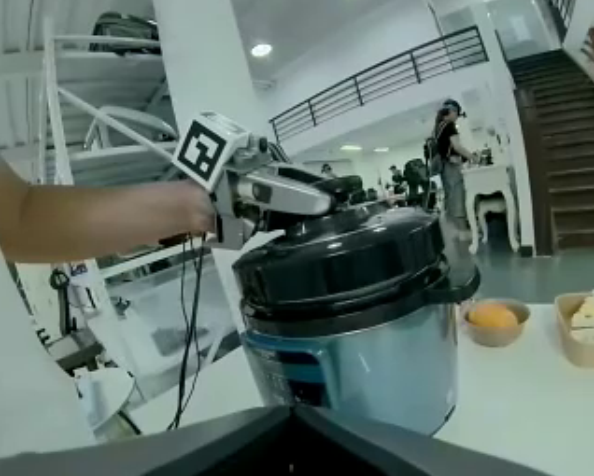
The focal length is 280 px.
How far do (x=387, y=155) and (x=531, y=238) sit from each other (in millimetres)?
4975

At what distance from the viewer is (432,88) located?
5.36 m

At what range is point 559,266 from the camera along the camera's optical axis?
1.60 m

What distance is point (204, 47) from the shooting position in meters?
0.98

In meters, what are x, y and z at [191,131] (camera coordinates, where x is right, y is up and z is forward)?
(-0.116, 0.119, 0.297)

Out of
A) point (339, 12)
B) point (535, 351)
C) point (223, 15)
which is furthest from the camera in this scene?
point (339, 12)

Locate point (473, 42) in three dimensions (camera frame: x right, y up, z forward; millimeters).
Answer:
(3557, 4118, 4716)

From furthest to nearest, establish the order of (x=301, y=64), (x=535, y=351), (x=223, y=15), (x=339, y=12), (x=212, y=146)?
(x=301, y=64)
(x=339, y=12)
(x=223, y=15)
(x=535, y=351)
(x=212, y=146)

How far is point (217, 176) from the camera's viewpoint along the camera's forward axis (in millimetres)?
300

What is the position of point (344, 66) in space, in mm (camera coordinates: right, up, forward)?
(1102, 4069, 6194)

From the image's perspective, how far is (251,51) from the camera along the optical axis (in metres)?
5.85

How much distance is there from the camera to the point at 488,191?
2234 mm

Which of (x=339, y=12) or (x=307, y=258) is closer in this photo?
(x=307, y=258)

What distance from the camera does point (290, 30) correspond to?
223.62 inches

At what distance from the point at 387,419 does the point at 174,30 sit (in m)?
1.37

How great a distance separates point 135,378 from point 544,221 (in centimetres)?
275.3

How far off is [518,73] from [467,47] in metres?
1.25

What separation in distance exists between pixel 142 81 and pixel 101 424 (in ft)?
4.82

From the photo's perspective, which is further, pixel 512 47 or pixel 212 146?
pixel 512 47

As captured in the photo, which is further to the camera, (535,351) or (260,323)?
(535,351)

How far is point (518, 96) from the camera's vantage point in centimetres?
173.7

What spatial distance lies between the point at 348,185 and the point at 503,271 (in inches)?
86.09

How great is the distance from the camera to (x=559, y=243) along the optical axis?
178.5cm
